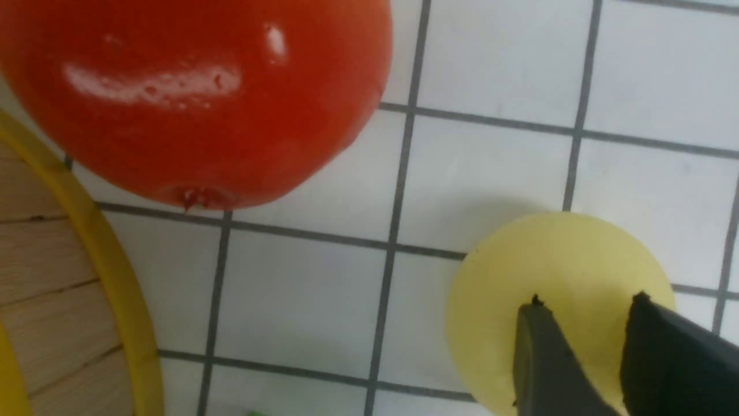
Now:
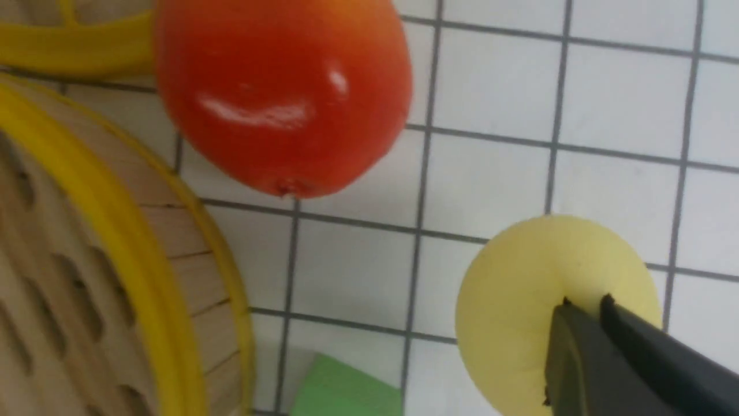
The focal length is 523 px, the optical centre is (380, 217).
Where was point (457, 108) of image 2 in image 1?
[452, 82]
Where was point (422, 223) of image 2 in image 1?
[397, 236]
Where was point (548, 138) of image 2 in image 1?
[571, 124]
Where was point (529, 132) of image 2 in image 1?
[546, 116]
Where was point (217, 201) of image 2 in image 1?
[115, 203]
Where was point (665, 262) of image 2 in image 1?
[715, 285]
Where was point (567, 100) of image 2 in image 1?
[596, 73]
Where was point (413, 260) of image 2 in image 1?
[386, 286]
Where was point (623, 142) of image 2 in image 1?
[668, 131]
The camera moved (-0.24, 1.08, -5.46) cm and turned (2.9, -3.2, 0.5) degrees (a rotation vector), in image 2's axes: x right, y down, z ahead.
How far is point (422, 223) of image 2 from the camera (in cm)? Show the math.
Same point in image 1: (397, 236)
Lens distortion: small
With the camera's turn undone = (397, 236) rotated by (-2.9, 3.2, -0.5) degrees = (427, 262)
Disparity in y = 262 − 223 = 39 px
Pixels from centre = 262 − 217 = 45 px
Depth = (focal length × move down − pixels from centre × move ahead) ÷ disparity = (523 × 1.08 − 45 × (-5.46)) ÷ 39 = (564.84 − (-245.7)) ÷ 39 = 810.54 ÷ 39 = 20.8 cm
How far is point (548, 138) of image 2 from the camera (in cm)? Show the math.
Same point in image 1: (571, 124)
Lens distortion: small
With the camera's turn undone = (571, 124) rotated by (-2.9, 3.2, -0.5) degrees = (602, 148)
Disparity in x = 602 − 548 = 54 px
Pixels from centre = 602 − 380 = 222 px
Depth = (focal length × move right − pixels from centre × move ahead) ÷ disparity = (523 × (-0.24) − 222 × (-5.46)) ÷ 54 = (-125.52 − (-1212.12)) ÷ 54 = 1086.6 ÷ 54 = 20.1 cm
